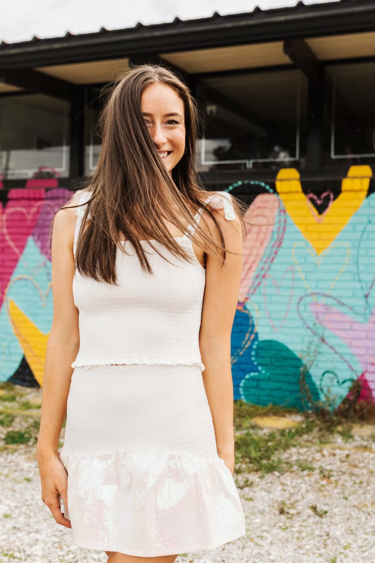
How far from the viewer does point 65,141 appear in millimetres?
7167

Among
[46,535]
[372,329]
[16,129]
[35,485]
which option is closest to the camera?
[46,535]

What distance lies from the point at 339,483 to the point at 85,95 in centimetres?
519

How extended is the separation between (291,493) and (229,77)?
4299 mm

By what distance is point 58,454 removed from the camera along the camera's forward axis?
5.09 feet

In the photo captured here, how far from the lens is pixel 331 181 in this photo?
5896 mm

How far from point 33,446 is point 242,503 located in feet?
6.91

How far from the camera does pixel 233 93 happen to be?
252 inches

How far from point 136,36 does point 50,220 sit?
2.49m

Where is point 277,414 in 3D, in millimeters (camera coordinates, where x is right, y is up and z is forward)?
(909, -1335, 6058)

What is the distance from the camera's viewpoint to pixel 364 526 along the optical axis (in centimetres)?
364

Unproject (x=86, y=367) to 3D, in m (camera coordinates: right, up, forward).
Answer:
(-0.25, -0.21, 1.47)

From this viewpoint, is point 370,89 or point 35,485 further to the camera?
point 370,89

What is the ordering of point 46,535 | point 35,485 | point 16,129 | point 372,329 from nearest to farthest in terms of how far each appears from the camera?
point 46,535 < point 35,485 < point 372,329 < point 16,129

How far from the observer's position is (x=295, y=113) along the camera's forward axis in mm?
6217

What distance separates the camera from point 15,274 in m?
7.43

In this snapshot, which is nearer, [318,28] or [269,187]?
[318,28]

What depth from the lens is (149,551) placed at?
4.49ft

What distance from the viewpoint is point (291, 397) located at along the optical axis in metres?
6.16

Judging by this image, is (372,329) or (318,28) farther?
(372,329)

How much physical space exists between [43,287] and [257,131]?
317 centimetres

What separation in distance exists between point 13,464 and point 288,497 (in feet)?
7.13

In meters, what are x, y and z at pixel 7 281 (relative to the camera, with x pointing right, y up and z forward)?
(-2.27, 0.00, 7.49)
